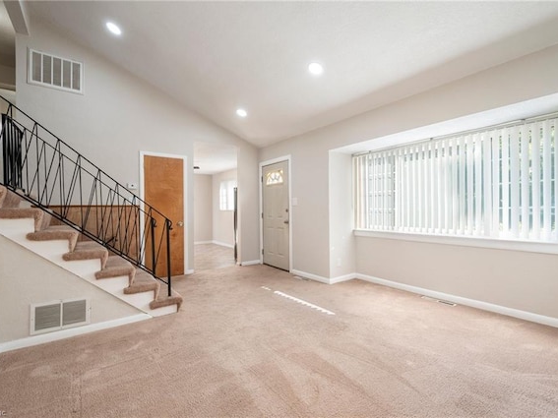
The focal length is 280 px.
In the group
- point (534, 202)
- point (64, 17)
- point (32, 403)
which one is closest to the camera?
point (32, 403)

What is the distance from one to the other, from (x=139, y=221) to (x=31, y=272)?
2.12m

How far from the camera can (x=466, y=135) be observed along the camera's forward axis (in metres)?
3.34

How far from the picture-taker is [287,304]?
352cm

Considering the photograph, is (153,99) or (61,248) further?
(153,99)

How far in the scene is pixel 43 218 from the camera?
287cm

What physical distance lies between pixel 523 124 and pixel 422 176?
1.20 metres

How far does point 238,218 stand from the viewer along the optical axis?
5.97 metres

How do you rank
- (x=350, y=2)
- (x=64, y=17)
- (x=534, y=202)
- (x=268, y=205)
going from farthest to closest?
(x=268, y=205) > (x=64, y=17) > (x=534, y=202) > (x=350, y=2)

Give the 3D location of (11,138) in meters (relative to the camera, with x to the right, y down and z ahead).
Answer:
(-3.15, -0.84, 3.40)

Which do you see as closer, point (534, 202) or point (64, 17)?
point (534, 202)

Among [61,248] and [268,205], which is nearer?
[61,248]

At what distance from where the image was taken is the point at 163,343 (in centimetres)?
254

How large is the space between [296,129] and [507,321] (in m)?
3.85

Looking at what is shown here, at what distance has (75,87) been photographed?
4.20m

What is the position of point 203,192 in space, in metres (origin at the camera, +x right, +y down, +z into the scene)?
(-2.63, -0.58, 9.83)

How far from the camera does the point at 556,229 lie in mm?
2717

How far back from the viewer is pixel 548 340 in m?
2.44

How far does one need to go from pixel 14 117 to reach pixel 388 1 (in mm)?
5078

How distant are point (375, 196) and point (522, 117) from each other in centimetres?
205

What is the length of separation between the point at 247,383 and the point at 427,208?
3184 mm

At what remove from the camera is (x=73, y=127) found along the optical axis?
4.18 meters

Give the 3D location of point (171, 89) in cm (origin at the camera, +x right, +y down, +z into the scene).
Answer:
(-178, -199, 472)
